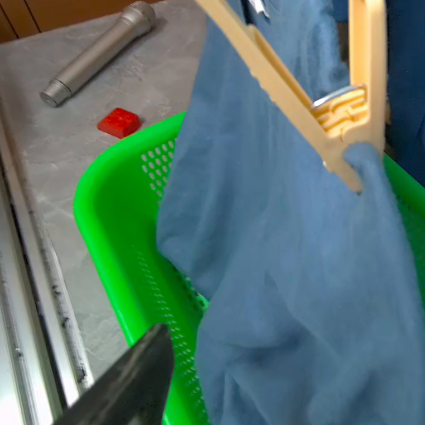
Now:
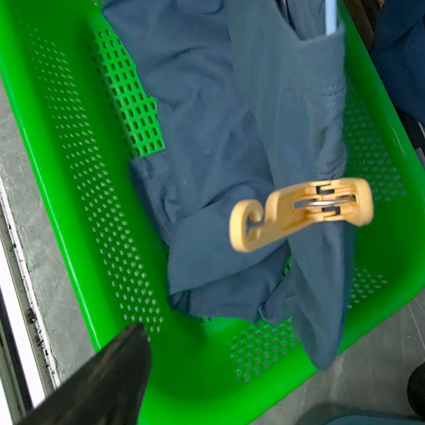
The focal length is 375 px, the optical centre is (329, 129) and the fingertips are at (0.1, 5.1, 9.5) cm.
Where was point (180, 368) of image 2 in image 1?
out of view
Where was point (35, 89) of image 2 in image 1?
[126, 275]
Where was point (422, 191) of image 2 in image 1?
out of view
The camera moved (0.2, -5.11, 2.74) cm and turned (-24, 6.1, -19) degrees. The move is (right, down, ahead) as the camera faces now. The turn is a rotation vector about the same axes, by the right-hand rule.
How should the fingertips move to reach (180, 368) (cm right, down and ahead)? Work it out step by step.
Match in image 1: out of view, so can't triangulate
Estimated depth ≈ 26.7 cm
Right of the camera ≈ -10.6 cm
Down from the camera ≈ 15.9 cm
From the fingertips = (right, down, depth) - fingertips = (-10.6, 15.9, 26.7) - (0.1, 5.1, 9.5) = (-10.7, 10.8, 17.2) cm
Between the fingers? no
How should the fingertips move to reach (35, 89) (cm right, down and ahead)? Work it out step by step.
Match in image 1: (126, 275)
Lens distortion: small, but non-square pixels can throw off triangulation
Estimated depth ≈ 25.5 cm
Right of the camera ≈ -19.9 cm
Down from the camera ≈ -2.5 cm
From the fingertips = (right, down, depth) - fingertips = (-19.9, -2.5, 25.5) - (0.1, 5.1, 9.5) = (-20.0, -7.6, 16.0) cm
Between the fingers? no
